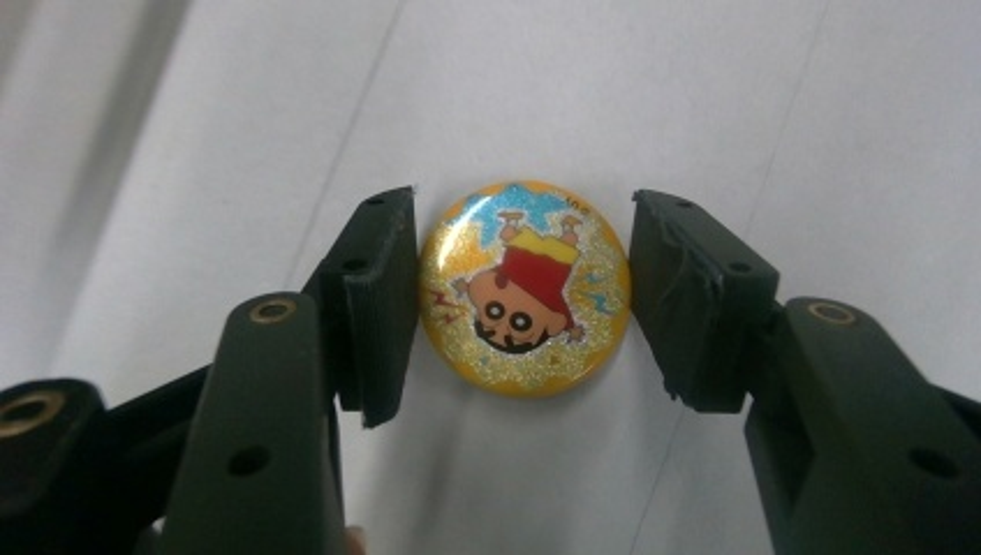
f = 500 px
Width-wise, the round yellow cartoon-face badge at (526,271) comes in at 4.0 cm.
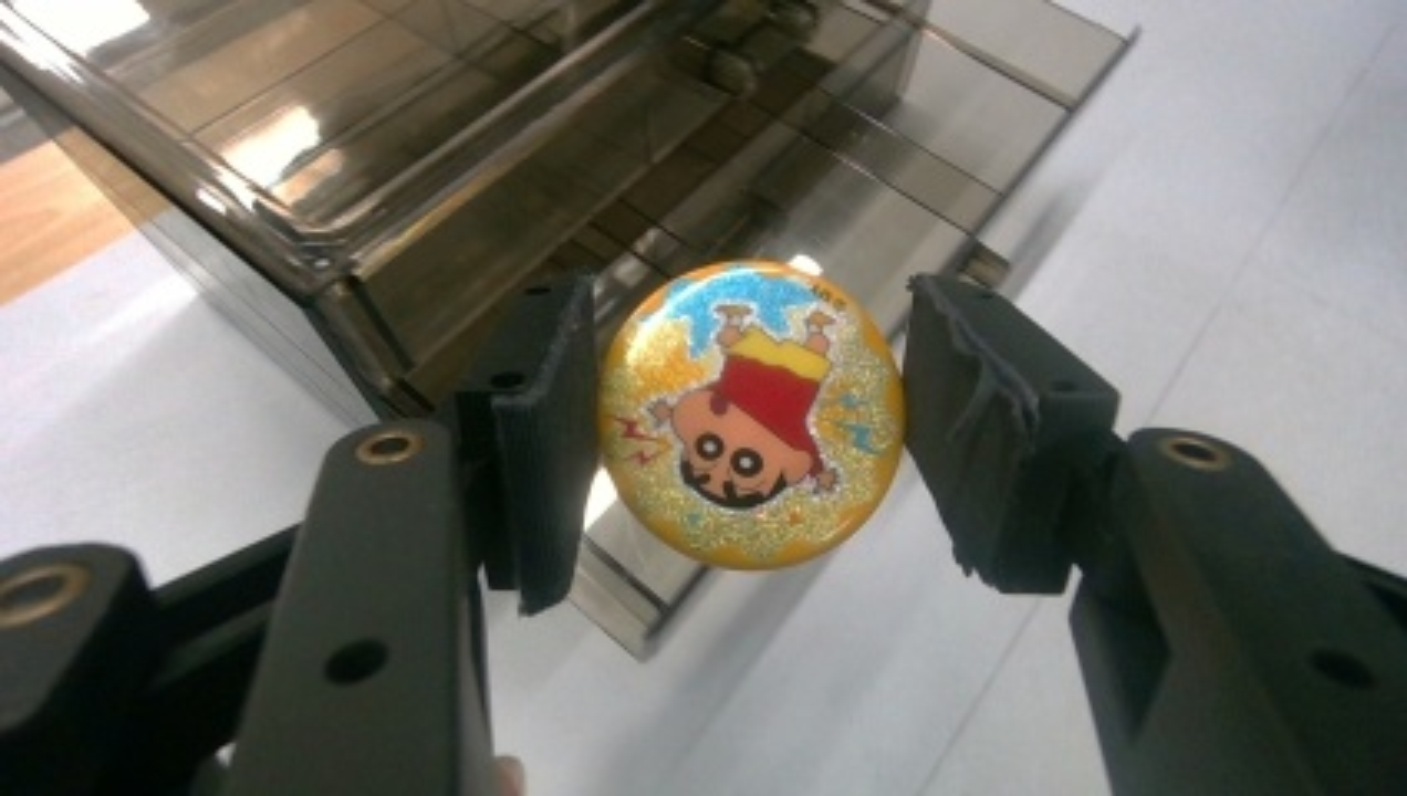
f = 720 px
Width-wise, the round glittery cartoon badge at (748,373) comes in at 4.0 cm.
